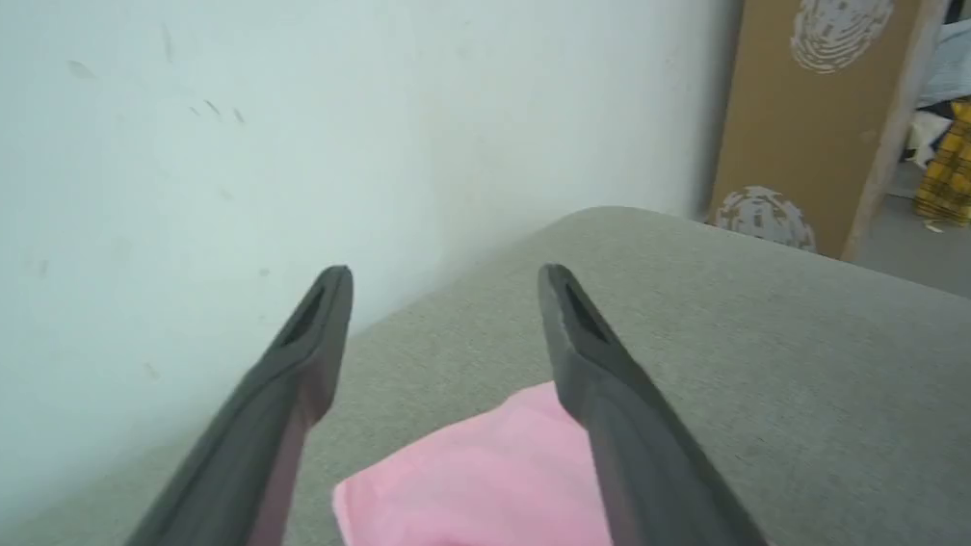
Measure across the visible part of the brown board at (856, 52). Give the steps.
True span ≈ 28.5 cm
Edges: (742, 22), (922, 70)
Apparent span = √((922 − 742)² + (70 − 22)²) = 186 px
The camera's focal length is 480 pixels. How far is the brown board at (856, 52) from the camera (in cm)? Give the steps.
Depth = focal length × true span ÷ apparent span = 480 × 28.5 ÷ 186 = 73.5 cm
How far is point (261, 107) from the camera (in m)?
0.427
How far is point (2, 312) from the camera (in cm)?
35.7
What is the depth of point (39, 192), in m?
0.347
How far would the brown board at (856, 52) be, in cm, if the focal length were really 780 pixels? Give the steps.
Depth = focal length × true span ÷ apparent span = 780 × 28.5 ÷ 186 = 119.5 cm
